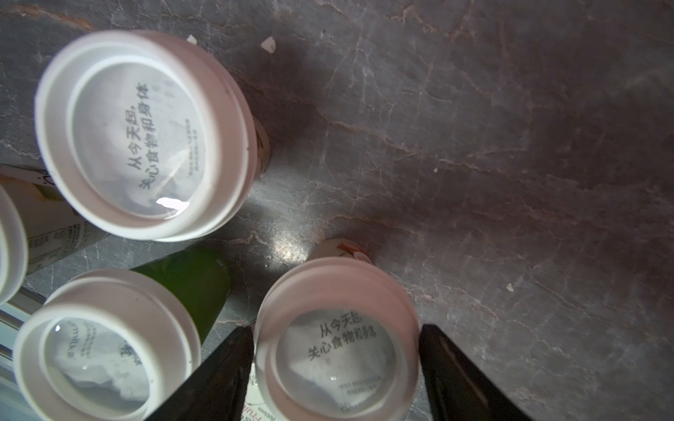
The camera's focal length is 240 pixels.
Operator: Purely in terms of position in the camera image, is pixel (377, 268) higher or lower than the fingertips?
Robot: higher
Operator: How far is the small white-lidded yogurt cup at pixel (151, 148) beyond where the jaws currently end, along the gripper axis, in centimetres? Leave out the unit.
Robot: 3.1
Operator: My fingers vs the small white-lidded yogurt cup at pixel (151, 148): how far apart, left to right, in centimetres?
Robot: left: 7.3
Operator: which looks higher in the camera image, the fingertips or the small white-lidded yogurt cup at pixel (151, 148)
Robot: the small white-lidded yogurt cup at pixel (151, 148)
